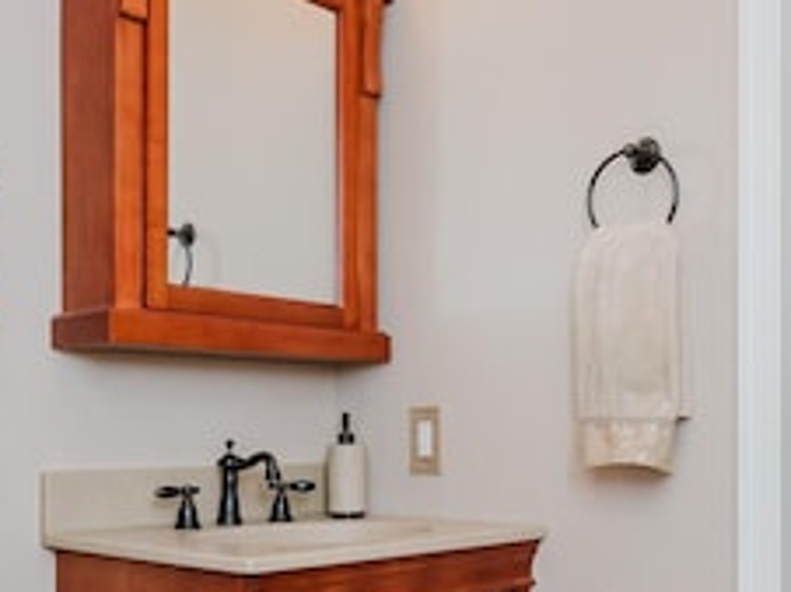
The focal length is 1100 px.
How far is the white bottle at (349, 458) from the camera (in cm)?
227.7
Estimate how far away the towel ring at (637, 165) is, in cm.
186.4
